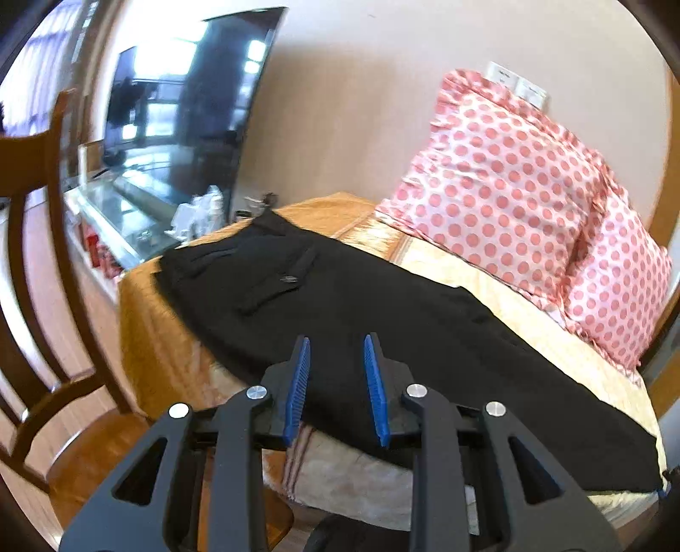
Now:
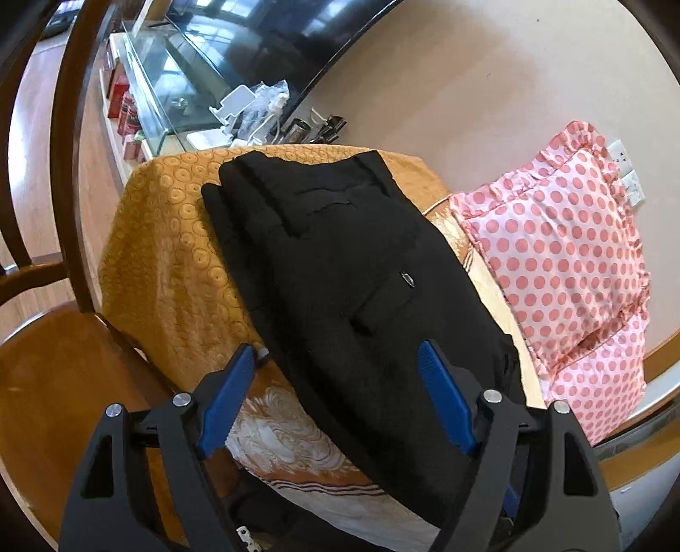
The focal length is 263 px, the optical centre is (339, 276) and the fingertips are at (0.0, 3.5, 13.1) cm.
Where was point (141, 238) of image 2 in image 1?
[137, 324]
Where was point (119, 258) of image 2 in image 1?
[130, 346]
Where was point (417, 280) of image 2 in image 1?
[299, 281]
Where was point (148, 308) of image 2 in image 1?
[162, 378]
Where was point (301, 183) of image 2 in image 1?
[198, 254]
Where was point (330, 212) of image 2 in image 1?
[218, 263]
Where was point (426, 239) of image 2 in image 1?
[316, 249]
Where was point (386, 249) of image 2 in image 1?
[270, 268]
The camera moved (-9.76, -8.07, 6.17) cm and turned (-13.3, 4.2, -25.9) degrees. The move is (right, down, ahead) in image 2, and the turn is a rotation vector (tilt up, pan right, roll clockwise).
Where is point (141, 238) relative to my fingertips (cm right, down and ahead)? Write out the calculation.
In image 1: (137, 324)
Lens distortion: too large to triangulate
Depth by eye ≈ 15.2 cm
Right of the camera ≈ -14.7 cm
Down from the camera ≈ -2.8 cm
Offset = (right, down, depth) - fingertips = (-14.7, -2.8, 15.2) - (0.0, 3.5, 13.1) = (-14.7, -6.3, 2.1) cm
Is that point where the fingertips would close? no
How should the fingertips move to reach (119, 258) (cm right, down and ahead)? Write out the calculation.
In image 1: (130, 346)
Lens distortion: too large to triangulate
Depth by eye ≈ 16.8 cm
Right of the camera ≈ -19.3 cm
Down from the camera ≈ -1.6 cm
Offset = (right, down, depth) - fingertips = (-19.3, -1.6, 16.8) - (0.0, 3.5, 13.1) = (-19.3, -5.1, 3.7) cm
Is that point where the fingertips would close? no
